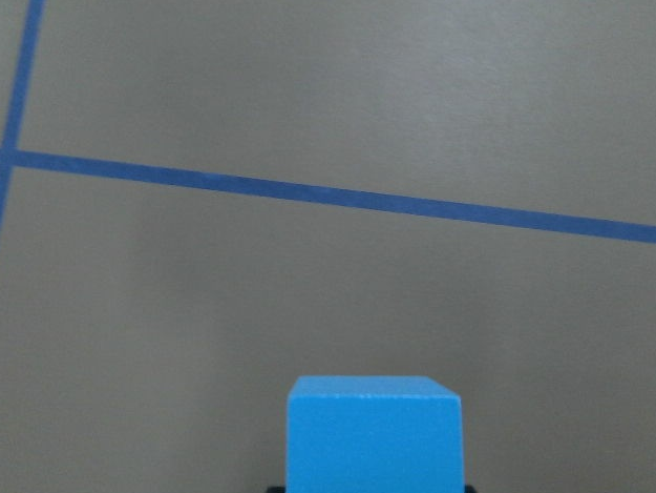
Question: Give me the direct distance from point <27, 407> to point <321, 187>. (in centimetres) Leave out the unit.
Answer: 20.3

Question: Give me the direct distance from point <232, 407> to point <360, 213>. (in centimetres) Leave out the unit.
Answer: 12.7

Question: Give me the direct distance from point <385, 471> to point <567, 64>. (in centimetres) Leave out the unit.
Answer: 25.8

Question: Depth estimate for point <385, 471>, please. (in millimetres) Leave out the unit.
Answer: 129

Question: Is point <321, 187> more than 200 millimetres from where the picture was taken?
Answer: yep

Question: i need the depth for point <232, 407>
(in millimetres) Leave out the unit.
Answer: 261

